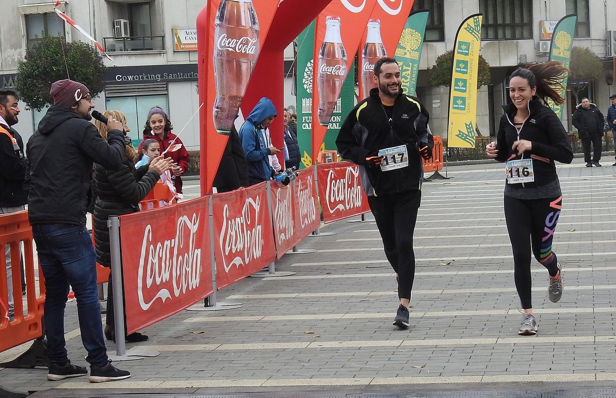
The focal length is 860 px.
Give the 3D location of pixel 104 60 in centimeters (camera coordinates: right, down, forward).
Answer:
(-967, -657, 4084)

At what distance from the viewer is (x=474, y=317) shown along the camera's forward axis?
23.3 feet

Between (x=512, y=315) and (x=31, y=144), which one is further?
(x=512, y=315)

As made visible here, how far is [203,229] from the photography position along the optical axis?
7.73m

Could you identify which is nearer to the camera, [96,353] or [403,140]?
[96,353]

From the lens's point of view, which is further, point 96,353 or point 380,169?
point 380,169

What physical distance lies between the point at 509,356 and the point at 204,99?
4.25m

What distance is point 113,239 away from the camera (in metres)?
5.98

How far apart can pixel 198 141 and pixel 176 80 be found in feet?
11.0

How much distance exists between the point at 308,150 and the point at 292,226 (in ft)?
17.0

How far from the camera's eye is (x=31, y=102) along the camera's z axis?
37.8 metres

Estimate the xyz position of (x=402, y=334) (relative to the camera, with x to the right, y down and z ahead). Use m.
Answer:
(0.73, 1.05, 6.66)

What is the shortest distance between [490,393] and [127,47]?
3983 centimetres

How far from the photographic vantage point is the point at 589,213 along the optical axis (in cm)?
1405

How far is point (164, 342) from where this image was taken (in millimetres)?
6938

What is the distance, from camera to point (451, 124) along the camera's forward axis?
78.0 ft

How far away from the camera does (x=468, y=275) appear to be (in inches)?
363

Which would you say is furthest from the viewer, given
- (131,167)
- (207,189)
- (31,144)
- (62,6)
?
(62,6)

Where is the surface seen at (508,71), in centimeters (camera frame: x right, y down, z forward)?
(1095, -699, 4716)

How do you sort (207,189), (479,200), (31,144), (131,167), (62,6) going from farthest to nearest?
(62,6)
(479,200)
(207,189)
(131,167)
(31,144)

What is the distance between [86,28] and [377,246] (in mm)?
32410

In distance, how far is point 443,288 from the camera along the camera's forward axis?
8.54 m

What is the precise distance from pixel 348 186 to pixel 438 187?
7.42 m
